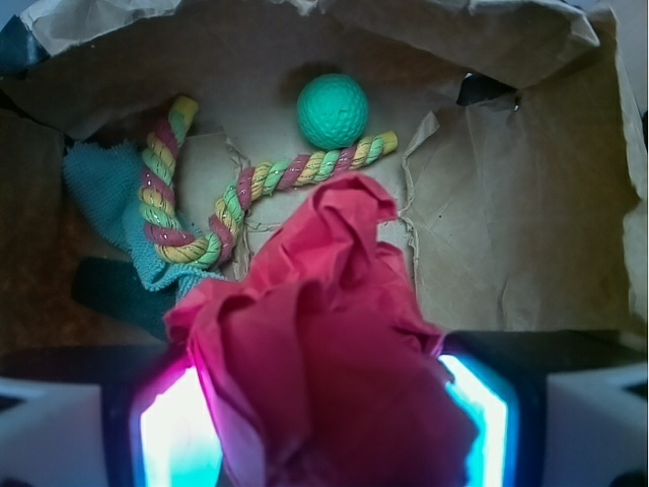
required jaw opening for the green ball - 0.042 meters
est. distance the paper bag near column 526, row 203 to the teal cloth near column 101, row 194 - 0.253 meters
